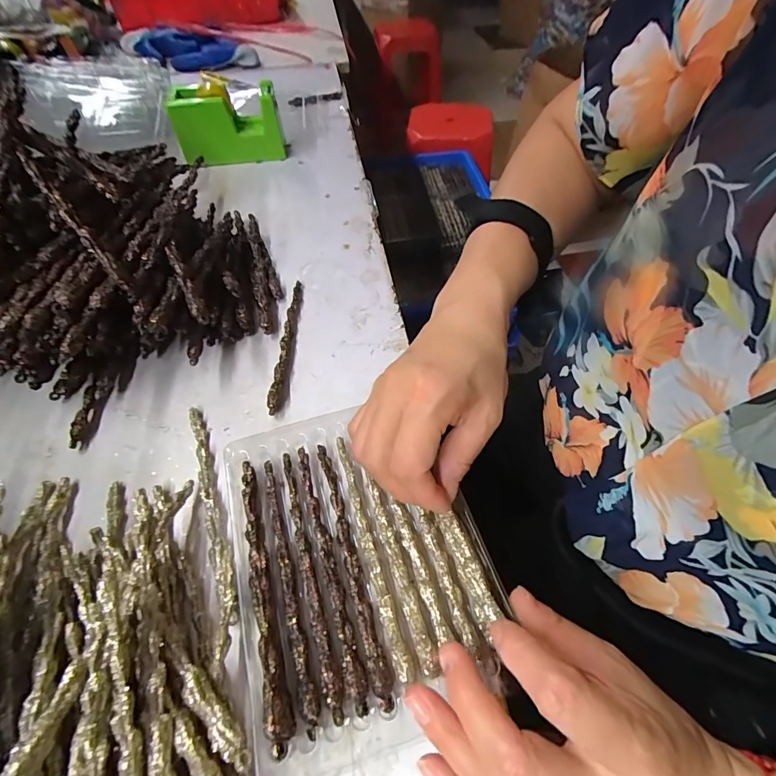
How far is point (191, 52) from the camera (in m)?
0.744
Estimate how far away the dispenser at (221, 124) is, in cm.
54.2
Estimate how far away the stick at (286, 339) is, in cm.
35.3
